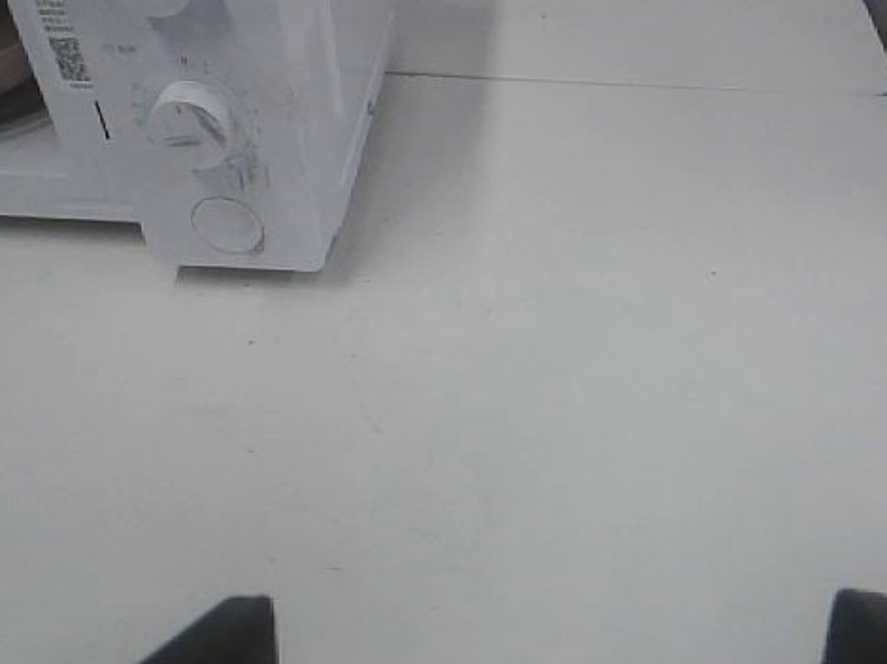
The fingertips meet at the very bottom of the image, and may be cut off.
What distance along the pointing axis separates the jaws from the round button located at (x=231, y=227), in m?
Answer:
The round button located at (x=231, y=227) is 0.404m ahead.
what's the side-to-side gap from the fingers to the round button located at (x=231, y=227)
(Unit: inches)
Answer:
Just about 6.3in to the left.
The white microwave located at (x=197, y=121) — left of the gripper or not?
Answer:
Yes.
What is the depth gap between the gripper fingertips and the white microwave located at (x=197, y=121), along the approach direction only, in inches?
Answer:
Roughly 14.0in ahead of the tips.
